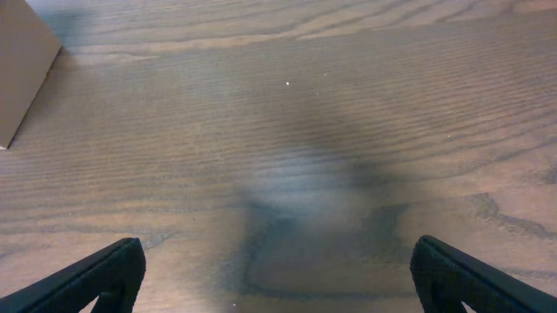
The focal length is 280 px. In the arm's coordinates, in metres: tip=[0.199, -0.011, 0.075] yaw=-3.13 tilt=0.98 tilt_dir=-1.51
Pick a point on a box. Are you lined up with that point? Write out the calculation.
Box: pixel (30, 43)
Spot straight below the gripper: (285, 289)
Gap right in the picture ≈ -0.234 m
Gap up in the picture ≈ 0.203 m
Picture right, in the arm's axes = (cos(yaw), sin(yaw)) = (cos(-3.13), sin(-3.13)) = (-1.000, -0.012)
Picture up, in the arm's axes = (-sin(yaw), cos(yaw)) = (0.012, -1.000)
Move = gap right × picture right + gap up × picture up = -0.234 × (-1.000, -0.012) + 0.203 × (0.012, -1.000) = (0.236, -0.200) m
Goal = tip + move = (0.199, -0.011) + (0.236, -0.200) = (0.435, -0.211) m
Length of the move = √(0.236² + (-0.200)²) = 0.309 m
Lined up (within 0.02 m)? 0.309 ≥ 0.02, so no
